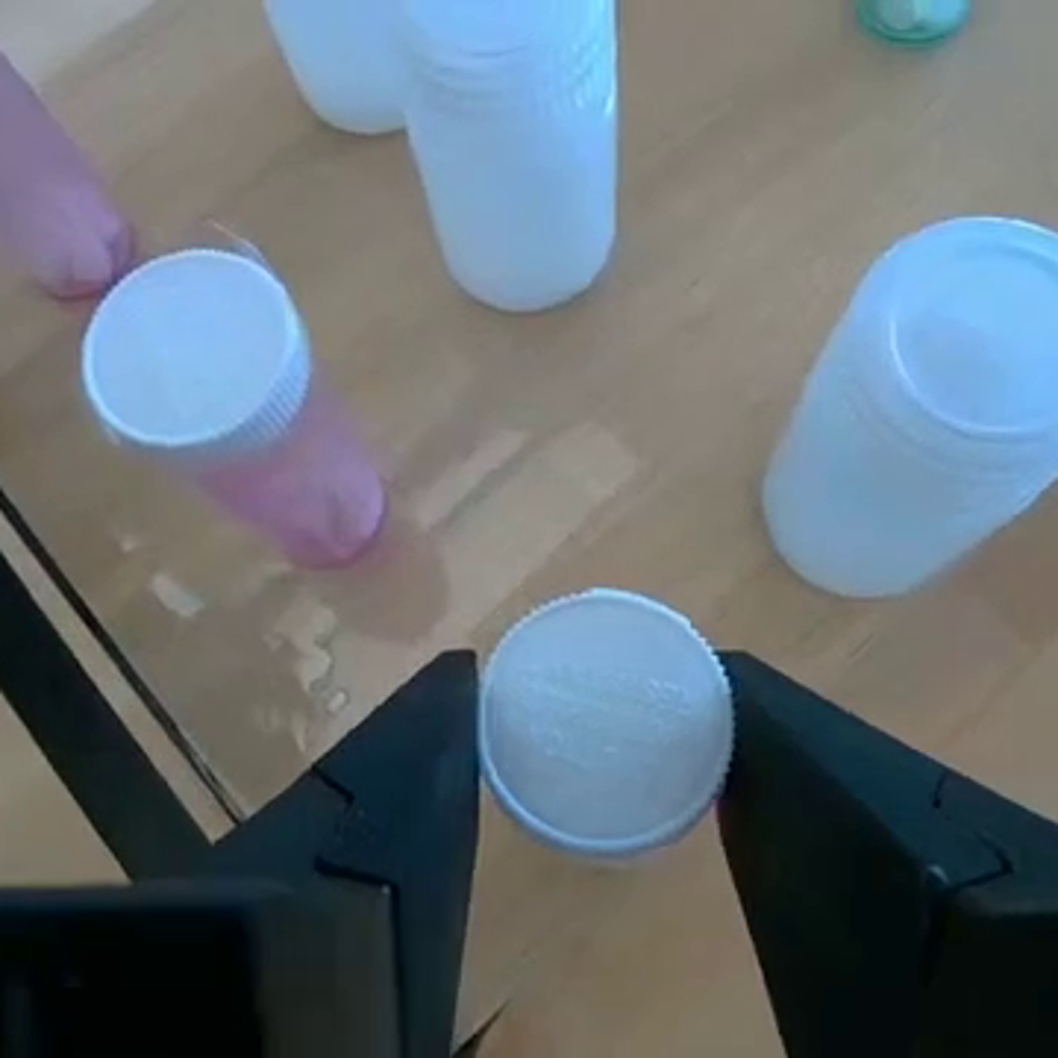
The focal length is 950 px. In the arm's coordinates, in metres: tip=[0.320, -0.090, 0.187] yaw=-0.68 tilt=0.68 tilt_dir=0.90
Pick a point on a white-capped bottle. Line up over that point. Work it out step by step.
White-capped bottle: pixel (606, 721)
Going straight down, the gripper lands at: (593, 704)
Error right in the picture: about 0.000 m
Error up in the picture: about -0.004 m
Picture right, in the arm's axes = (cos(yaw), sin(yaw)) = (cos(-0.68), sin(-0.68)) = (0.778, -0.629)
Picture up, in the arm's axes = (-sin(yaw), cos(yaw)) = (0.629, 0.778)
Move = error right * picture right + error up * picture up = 0.000 * (0.778, -0.629) + (-0.004) * (0.629, 0.778) = (-0.003, -0.003) m
Target = tip + move = (0.320, -0.090) + (-0.003, -0.003) = (0.317, -0.093) m
Distance to move = sqrt((-0.003)^2 + (-0.003)^2) = 0.004 m
Lined up before the move (within 0.02 m)? 0.004 < 0.02, so yes
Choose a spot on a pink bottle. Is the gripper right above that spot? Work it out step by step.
Pink bottle: pixel (239, 407)
Going straight down, the gripper lands at: (593, 704)
Error right in the picture: about -0.041 m
Error up in the picture: about 0.033 m
Picture right, in the arm's axes = (cos(yaw), sin(yaw)) = (cos(-0.68), sin(-0.68)) = (0.778, -0.629)
Picture up, in the arm's axes = (-sin(yaw), cos(yaw)) = (0.629, 0.778)
Move = error right * picture right + error up * picture up = -0.041 * (0.778, -0.629) + 0.033 * (0.629, 0.778) = (-0.011, 0.051) m
Target = tip + move = (0.320, -0.090) + (-0.011, 0.051) = (0.309, -0.039) m
Distance to move = sqrt((-0.011)^2 + 0.051^2) = 0.052 m
Lined up (within 0.02 m)? 0.052 >= 0.02, so no
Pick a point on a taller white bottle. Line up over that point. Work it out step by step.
Taller white bottle: pixel (512, 133)
Going straight down, the gripper lands at: (593, 704)
Error right in the picture: about -0.008 m
Error up in the picture: about 0.082 m
Picture right, in the arm's axes = (cos(yaw), sin(yaw)) = (cos(-0.68), sin(-0.68)) = (0.778, -0.629)
Picture up, in the arm's axes = (-sin(yaw), cos(yaw)) = (0.629, 0.778)
Move = error right * picture right + error up * picture up = -0.008 * (0.778, -0.629) + 0.082 * (0.629, 0.778) = (0.045, 0.069) m
Target = tip + move = (0.320, -0.090) + (0.045, 0.069) = (0.365, -0.021) m
Distance to move = sqrt(0.045^2 + 0.069^2) = 0.082 m
Lined up before the move (within 0.02 m)? 0.082 >= 0.02, so no
